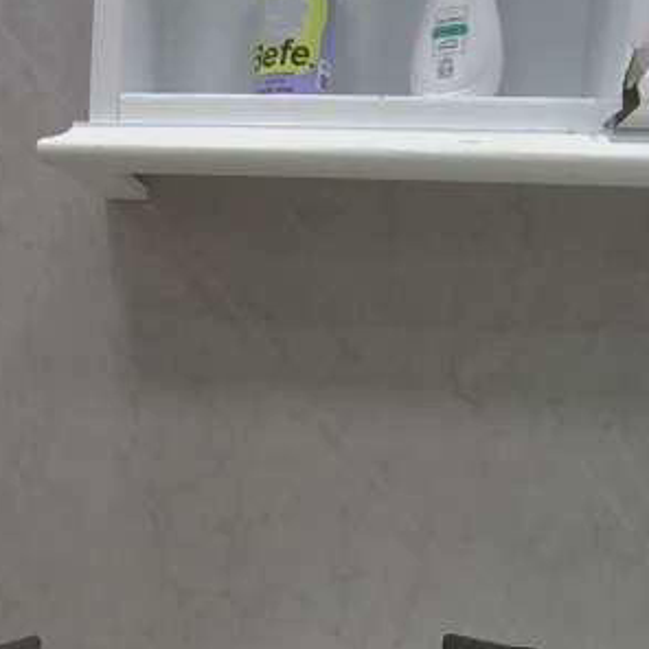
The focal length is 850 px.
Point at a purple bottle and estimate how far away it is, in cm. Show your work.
Position in the image: (294, 16)
Opposite edges: (264, 3), (332, 7)
Size in the image = √((332 − 264)² + (7 − 3)²) = 68 px
Actual size ≈ 3.7 cm
Depth = focal length × actual size / size in the image = 850 × 3.7 / 68 = 46.2 cm
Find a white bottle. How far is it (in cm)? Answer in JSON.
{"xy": [459, 16], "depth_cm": 44.0}
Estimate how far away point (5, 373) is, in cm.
58.9
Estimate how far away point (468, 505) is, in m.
0.55
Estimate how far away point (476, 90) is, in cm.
44.3
